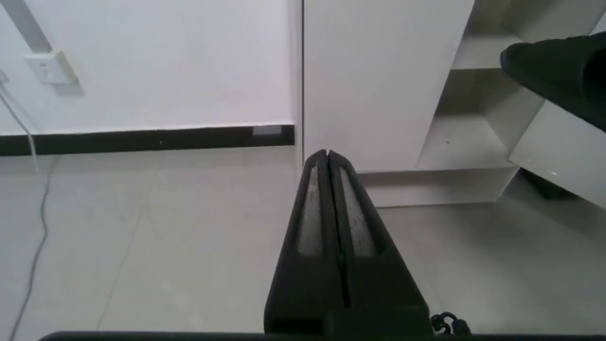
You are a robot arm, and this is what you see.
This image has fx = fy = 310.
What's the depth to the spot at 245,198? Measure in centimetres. Its depth is about 69.4 centimetres.
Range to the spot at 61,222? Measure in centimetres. The depth is 64.9 centimetres.
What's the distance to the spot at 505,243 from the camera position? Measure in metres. 0.627 metres from the camera.
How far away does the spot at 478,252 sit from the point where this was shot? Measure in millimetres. Close to 613 millimetres.
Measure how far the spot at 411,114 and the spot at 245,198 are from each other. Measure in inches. ~15.3 inches
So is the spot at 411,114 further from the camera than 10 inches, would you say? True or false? true
